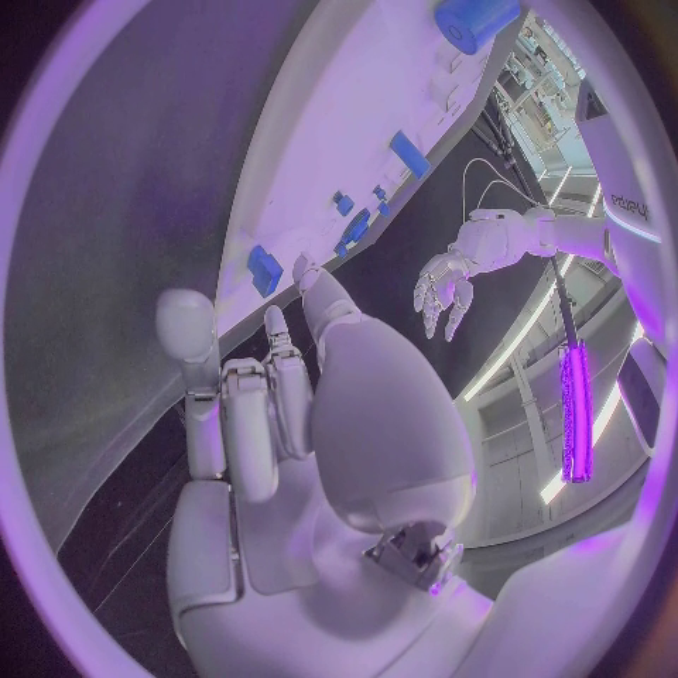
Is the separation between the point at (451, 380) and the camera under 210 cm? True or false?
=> true
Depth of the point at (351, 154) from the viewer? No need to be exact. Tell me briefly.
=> 10 cm or so.
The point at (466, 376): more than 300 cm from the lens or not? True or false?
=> false
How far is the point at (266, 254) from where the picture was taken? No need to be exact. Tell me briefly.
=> Roughly 12 cm.
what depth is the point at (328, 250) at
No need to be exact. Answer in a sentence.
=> I'd say 30 cm.
